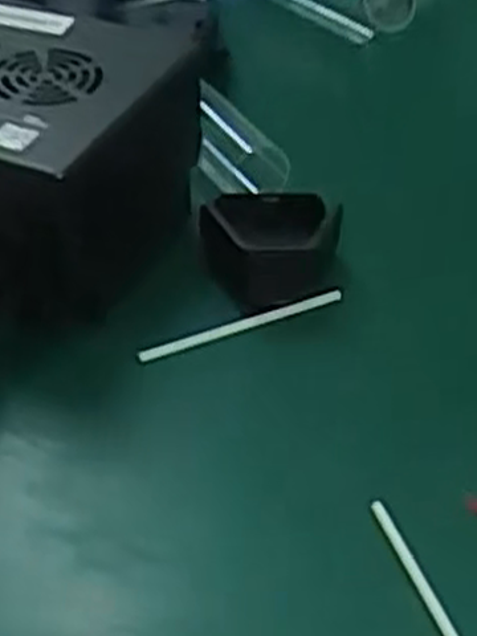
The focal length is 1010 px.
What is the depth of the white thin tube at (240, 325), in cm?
27.1
